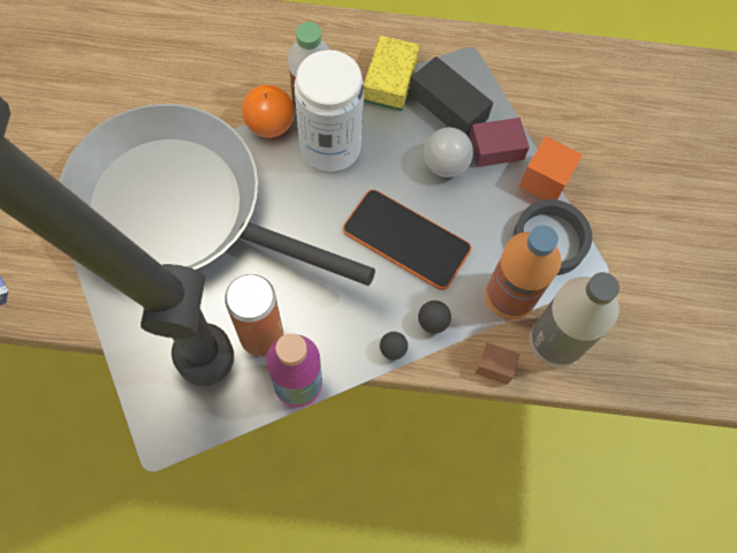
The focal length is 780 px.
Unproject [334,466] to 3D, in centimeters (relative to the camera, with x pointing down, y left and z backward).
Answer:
(35.8, 6.4, -147.3)

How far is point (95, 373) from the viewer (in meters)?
1.523

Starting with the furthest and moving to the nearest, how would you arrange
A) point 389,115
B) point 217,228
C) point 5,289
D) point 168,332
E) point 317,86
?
point 389,115 → point 217,228 → point 317,86 → point 5,289 → point 168,332

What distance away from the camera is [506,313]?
932 millimetres

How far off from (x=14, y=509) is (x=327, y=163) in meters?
0.932

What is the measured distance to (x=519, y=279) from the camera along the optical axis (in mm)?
839

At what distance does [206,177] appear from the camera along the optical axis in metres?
1.000

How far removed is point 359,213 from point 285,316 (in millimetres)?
162

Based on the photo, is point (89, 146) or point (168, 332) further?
point (89, 146)

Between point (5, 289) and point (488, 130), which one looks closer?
point (5, 289)

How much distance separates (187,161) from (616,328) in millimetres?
579

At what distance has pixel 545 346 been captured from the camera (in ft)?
2.914

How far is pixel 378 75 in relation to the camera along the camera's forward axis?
1028 mm

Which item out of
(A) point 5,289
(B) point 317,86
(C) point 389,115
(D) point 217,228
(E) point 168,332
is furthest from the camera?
(C) point 389,115

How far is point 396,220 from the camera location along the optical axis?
0.982m

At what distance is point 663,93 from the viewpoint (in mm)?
1079

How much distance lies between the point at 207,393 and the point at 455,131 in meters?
0.437

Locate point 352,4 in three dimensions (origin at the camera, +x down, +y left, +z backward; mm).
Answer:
(-658, 38, -1885)

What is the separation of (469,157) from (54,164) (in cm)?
53.1

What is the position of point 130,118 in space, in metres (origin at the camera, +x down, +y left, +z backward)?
(-0.201, 0.302, -0.991)

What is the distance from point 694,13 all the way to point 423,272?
4.471 feet

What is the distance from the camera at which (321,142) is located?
3.095ft

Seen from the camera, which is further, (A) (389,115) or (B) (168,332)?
(A) (389,115)
